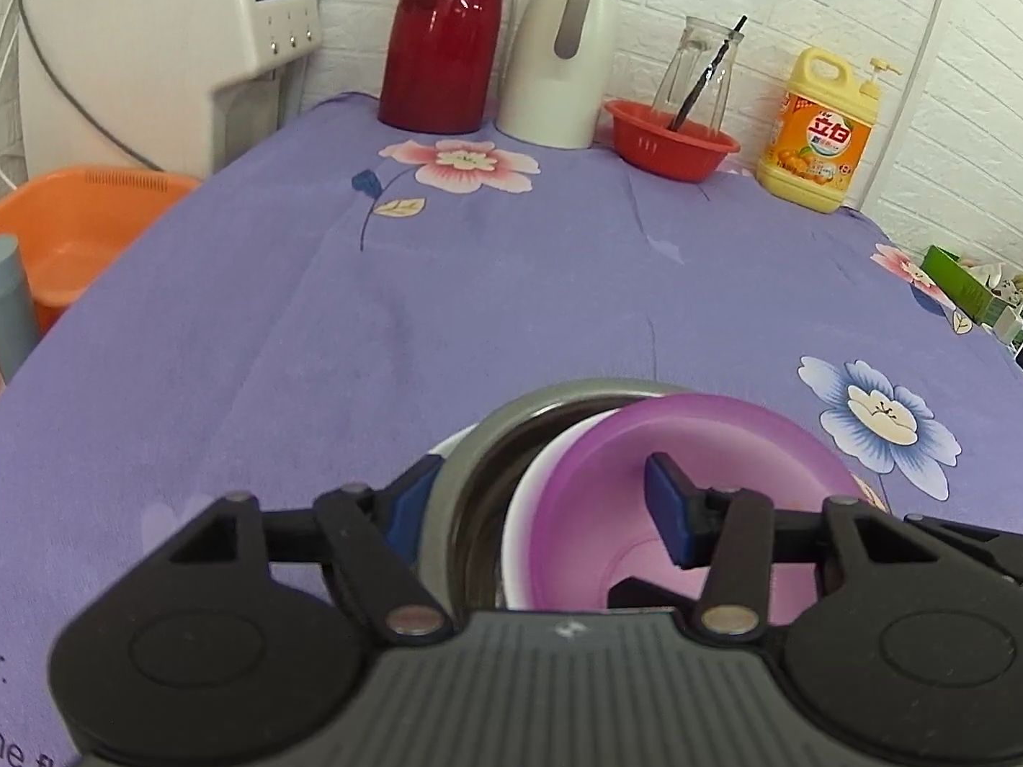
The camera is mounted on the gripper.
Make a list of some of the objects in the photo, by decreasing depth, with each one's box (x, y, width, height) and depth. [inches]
1. yellow detergent bottle: [756, 48, 143, 164], 26.4 in
2. red plastic bowl: [605, 99, 136, 84], 24.5 in
3. glass pitcher: [653, 17, 90, 116], 24.1 in

